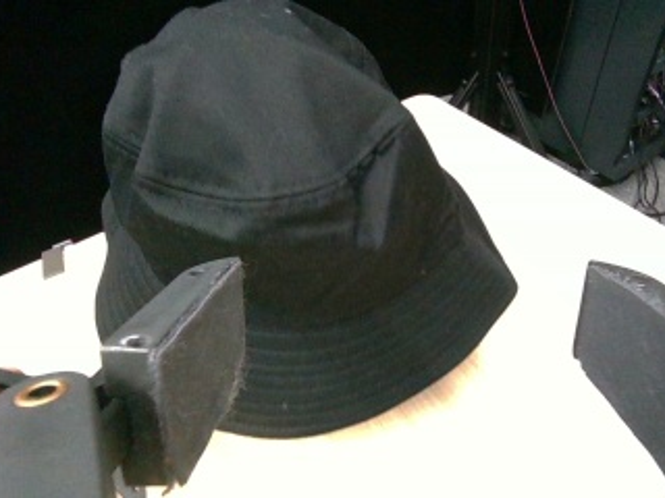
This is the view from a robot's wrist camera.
(1) Locate the hat with one point.
Solution: (281, 208)
(2) If I drew a straight line from the point at (570, 312) to the point at (252, 202), how long would it be? (Unit: millimetres)
Solution: About 294 millimetres.
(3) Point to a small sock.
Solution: I can't spot any small sock.
